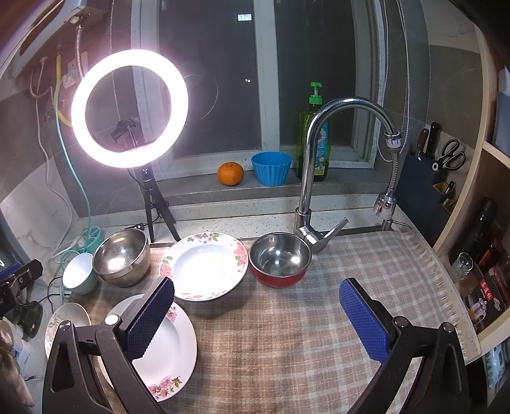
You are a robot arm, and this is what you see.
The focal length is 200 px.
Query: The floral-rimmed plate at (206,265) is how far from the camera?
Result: 15.8in
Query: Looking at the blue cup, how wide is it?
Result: 3.7in
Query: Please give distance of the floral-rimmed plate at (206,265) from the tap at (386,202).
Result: 16.2in
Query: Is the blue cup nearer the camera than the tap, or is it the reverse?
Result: the tap
